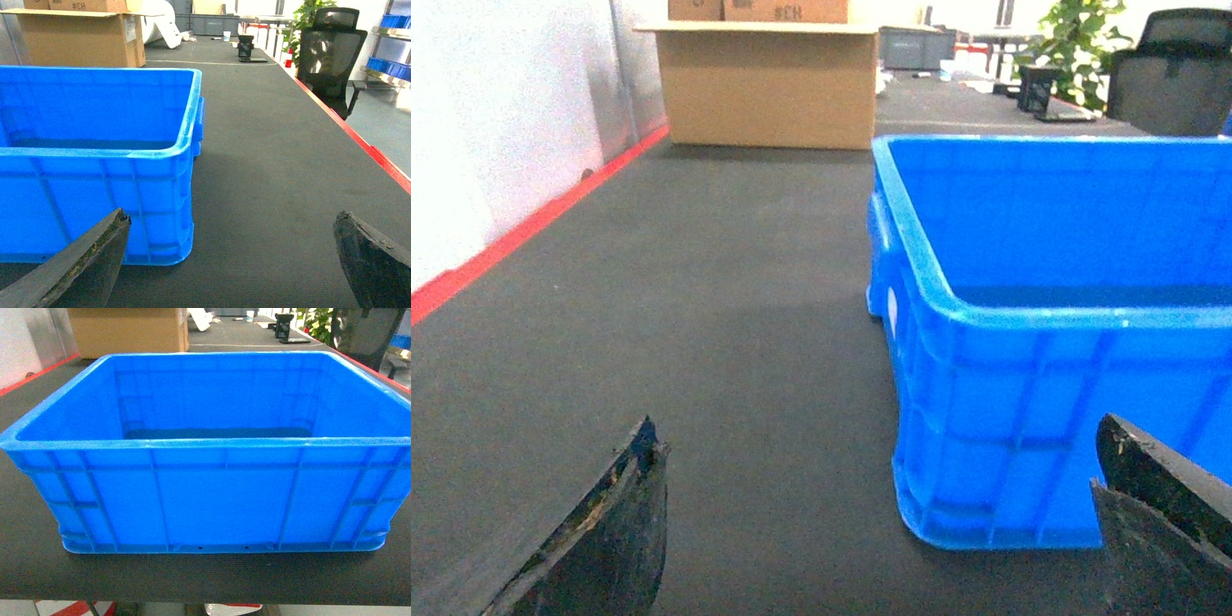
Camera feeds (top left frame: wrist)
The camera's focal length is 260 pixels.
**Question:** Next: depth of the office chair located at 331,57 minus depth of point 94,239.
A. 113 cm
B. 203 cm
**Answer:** B.

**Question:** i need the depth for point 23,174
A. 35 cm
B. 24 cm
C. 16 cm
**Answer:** B.

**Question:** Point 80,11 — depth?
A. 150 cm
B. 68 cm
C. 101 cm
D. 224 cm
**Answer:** C.

